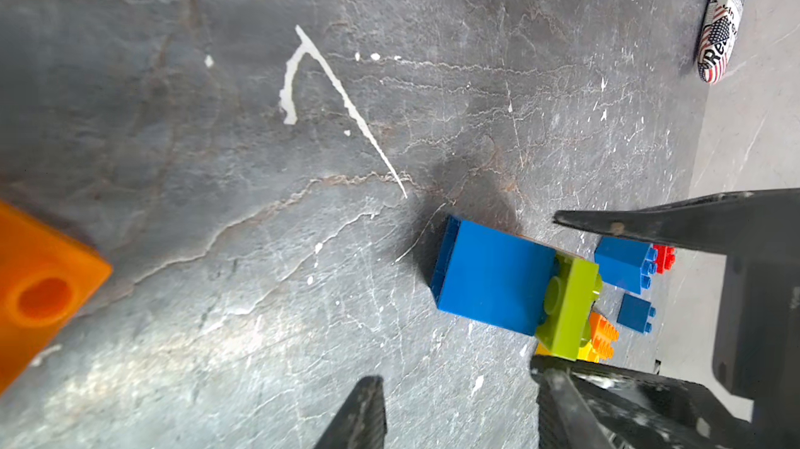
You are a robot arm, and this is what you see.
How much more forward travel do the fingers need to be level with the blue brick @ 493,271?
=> 2.7in
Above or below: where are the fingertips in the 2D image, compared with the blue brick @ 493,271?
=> below
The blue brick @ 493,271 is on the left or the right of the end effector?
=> right
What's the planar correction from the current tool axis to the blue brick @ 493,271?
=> 0.5in to the right and 0.8in down
